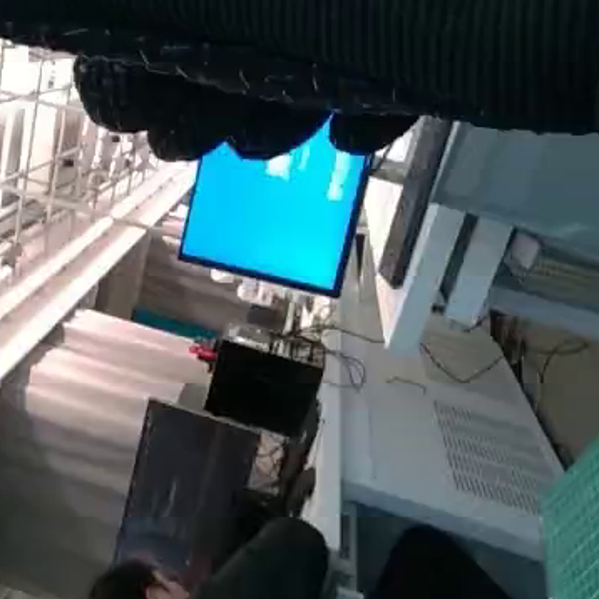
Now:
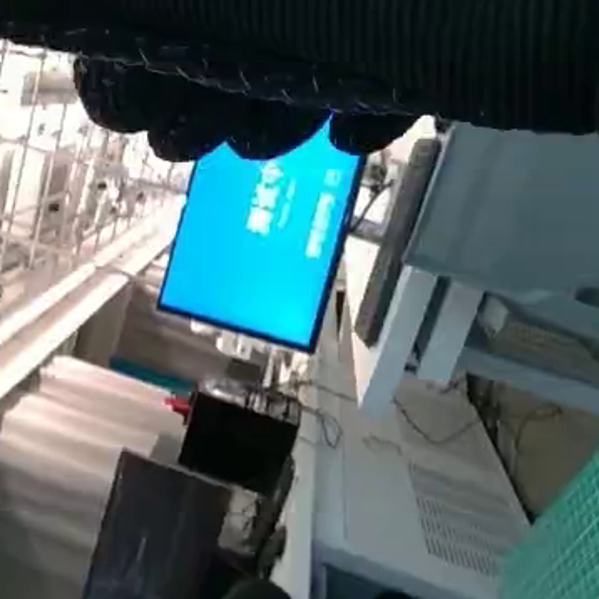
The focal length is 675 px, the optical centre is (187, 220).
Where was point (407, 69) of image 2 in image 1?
on the gripper
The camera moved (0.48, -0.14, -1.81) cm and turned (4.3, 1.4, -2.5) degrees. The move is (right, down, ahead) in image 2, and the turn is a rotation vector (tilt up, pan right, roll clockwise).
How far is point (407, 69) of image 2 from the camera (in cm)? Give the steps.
In image 1: it moves with the camera, so can't triangulate
Estimated depth ≈ 6.2 cm
